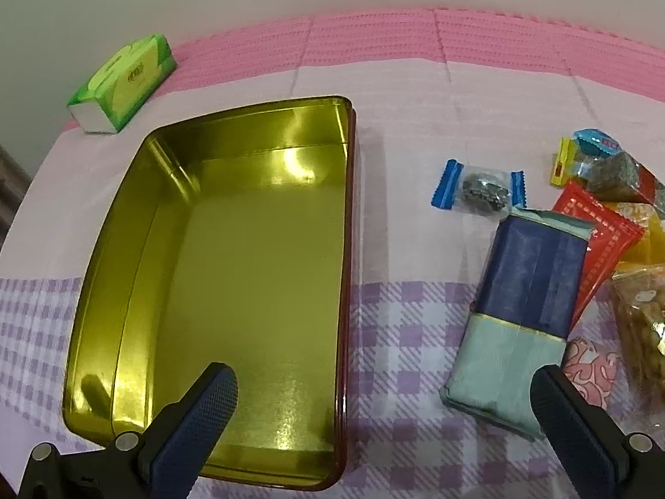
<question>For someone standing opposite the camera and facing it, is the pink patterned snack at (590, 365) to their right or left of the green tissue pack at (102, 105)?</question>
<answer>Left.</answer>
<question>With depth measured from the camera, does `depth(the pink patterned snack at (590, 365)) < depth(the green tissue pack at (102, 105))` hold?</question>
<answer>Yes.</answer>
<question>Someone told to hand over the left one of the red packet at (615, 233) and the green tissue pack at (102, 105), as seen in this photo, gives the red packet at (615, 233). Was that wrong?</question>
<answer>Yes.</answer>
<question>If a photographer sorted just the red packet at (615, 233) and the green tissue pack at (102, 105) into near and far layers, would the red packet at (615, 233) go in the foreground or the background?</question>
<answer>The foreground.</answer>
<question>Suppose the blue packet at (469, 189) and the red packet at (615, 233) switched positions. On which side of the red packet at (615, 233) would the blue packet at (469, 189) then be, right or left?</question>
<answer>Right.</answer>
